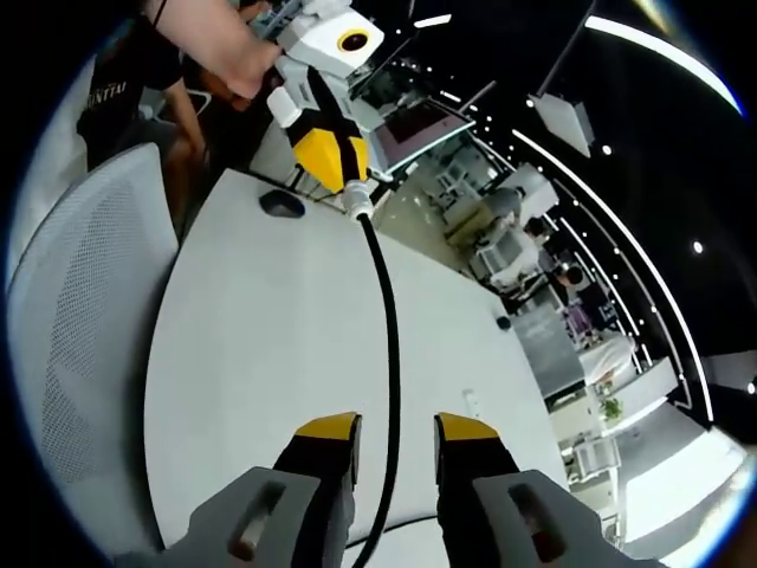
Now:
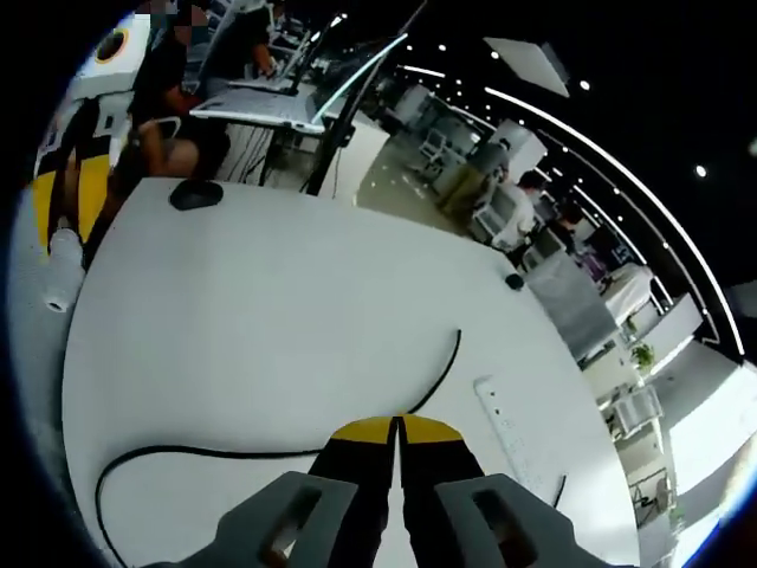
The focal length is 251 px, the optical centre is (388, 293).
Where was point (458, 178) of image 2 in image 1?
[469, 212]
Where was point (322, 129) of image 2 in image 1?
[391, 179]
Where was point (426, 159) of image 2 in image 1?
[442, 188]
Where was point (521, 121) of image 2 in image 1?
[539, 167]
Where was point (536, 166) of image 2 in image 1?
[545, 212]
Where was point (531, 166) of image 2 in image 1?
[541, 212]
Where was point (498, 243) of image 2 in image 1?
[495, 282]
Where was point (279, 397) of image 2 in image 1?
[349, 379]
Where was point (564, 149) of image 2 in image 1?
[575, 202]
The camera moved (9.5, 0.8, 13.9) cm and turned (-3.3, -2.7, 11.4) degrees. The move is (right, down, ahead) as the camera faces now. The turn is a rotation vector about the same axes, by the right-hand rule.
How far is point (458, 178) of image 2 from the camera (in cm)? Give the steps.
Same point in image 1: (469, 212)
Lens distortion: too large to triangulate
Estimated depth: about 303.6 cm
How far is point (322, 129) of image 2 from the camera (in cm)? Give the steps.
Same point in image 1: (391, 179)
Lens distortion: too large to triangulate
Estimated depth: about 37.3 cm
